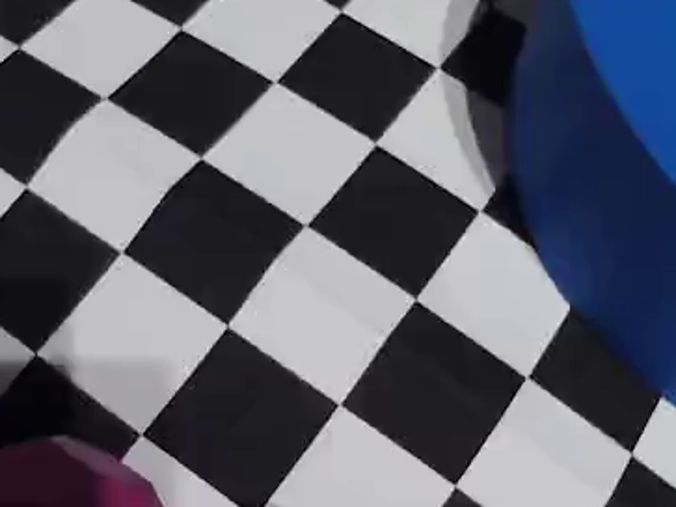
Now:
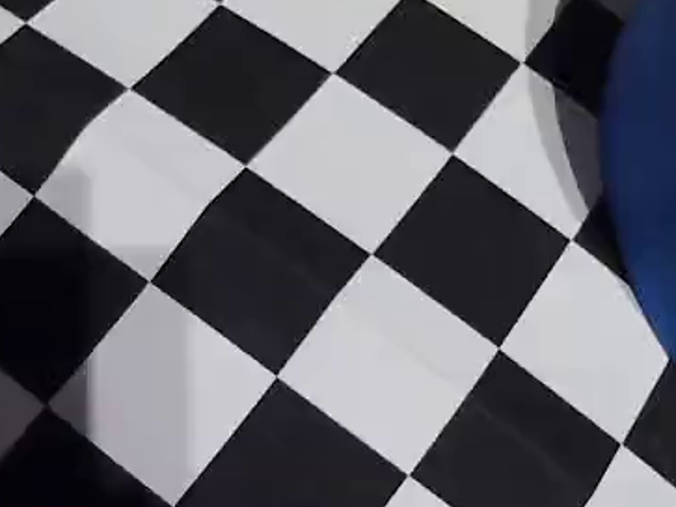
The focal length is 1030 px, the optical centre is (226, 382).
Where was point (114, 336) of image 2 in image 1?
[92, 297]
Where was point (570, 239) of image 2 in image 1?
[479, 211]
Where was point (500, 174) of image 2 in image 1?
[417, 159]
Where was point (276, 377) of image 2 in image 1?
[227, 326]
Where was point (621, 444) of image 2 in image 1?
[526, 378]
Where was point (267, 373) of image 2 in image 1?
[219, 324]
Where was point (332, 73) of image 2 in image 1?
[274, 82]
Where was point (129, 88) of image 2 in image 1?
[105, 98]
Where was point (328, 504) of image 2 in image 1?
[272, 431]
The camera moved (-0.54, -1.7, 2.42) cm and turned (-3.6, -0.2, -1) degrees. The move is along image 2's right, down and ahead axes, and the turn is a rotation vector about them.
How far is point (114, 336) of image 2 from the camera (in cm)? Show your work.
In image 1: (92, 297)
Lens distortion: small
Corrected for the turn = (92, 297) rotated by (3.6, 0.2, 1) degrees = (97, 229)
Disparity in y = 229 - 336 = -107 px
Pixels from centre = 229 - 382 = -153 px
Depth = (focal length · move down - pixels from centre · move ahead) / disparity = (1030 · (-1.7) - (-153) · 2.42) / (-107) = (-1751 - (-370.26)) / (-107) = -1380.74 / (-107) = 12.9 cm
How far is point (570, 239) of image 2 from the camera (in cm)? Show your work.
In image 1: (479, 211)
Lens distortion: too large to triangulate
Estimated depth ≈ 13.0 cm
